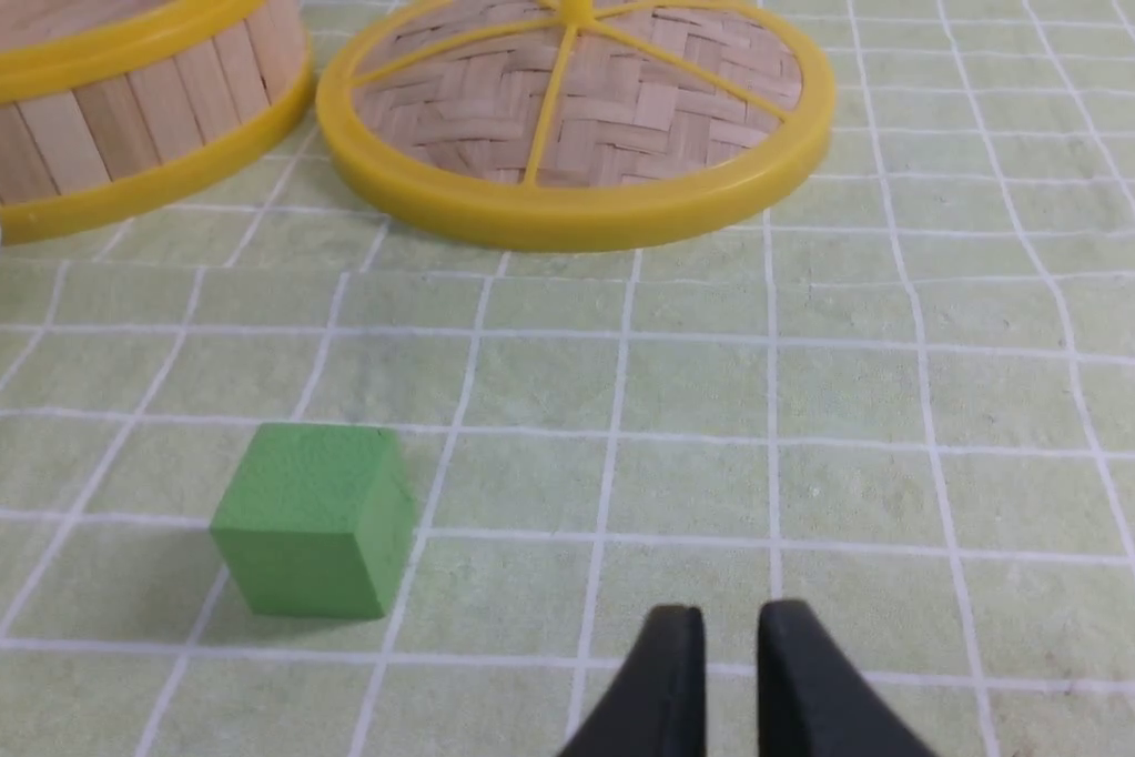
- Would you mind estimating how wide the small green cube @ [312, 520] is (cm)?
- Probably around 5 cm.
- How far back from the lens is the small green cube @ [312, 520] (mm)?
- I'd estimate 234 mm.
